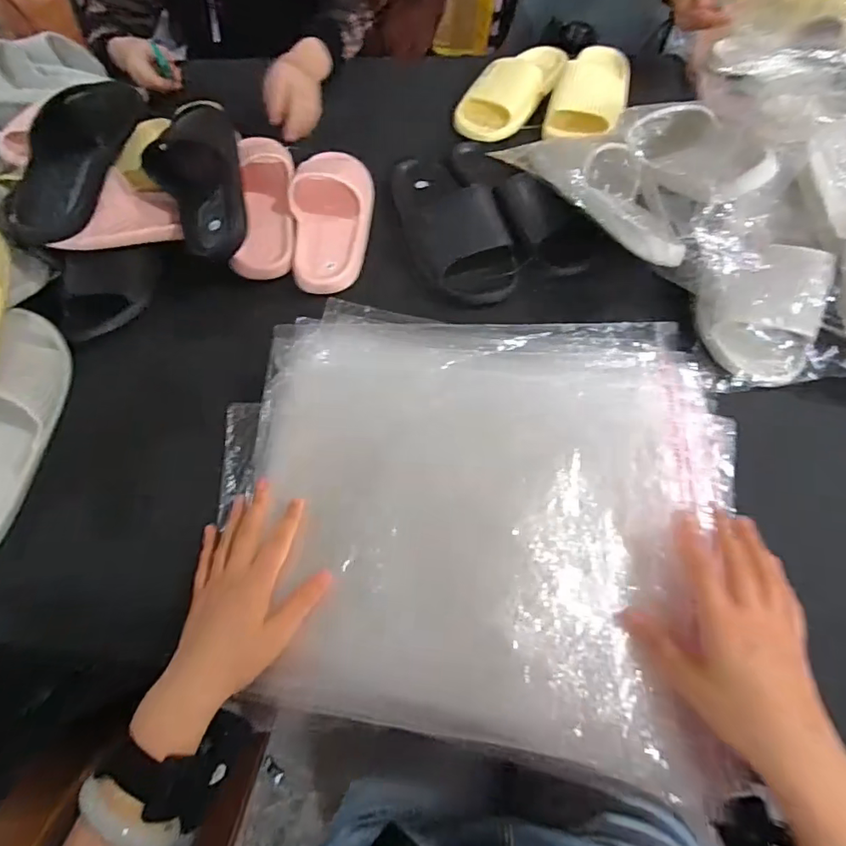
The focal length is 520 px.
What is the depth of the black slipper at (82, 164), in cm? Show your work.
Opposite edges: (115, 81), (21, 248)
Actual size parallel to the image plane ≈ 23.1 cm
Size in pixels = √((115 - 21)² + (248 - 81)²) = 192 px
Depth = focal length · actual size / size in pixels = 520 · 23.1 / 192 = 62.6 cm
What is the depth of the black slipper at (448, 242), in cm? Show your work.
Opposite edges: (436, 162), (478, 308)
Actual size parallel to the image plane ≈ 19.1 cm
Size in pixels = √((478 - 436)² + (308 - 162)²) = 152 px
Depth = focal length · actual size / size in pixels = 520 · 19.1 / 152 = 65.3 cm
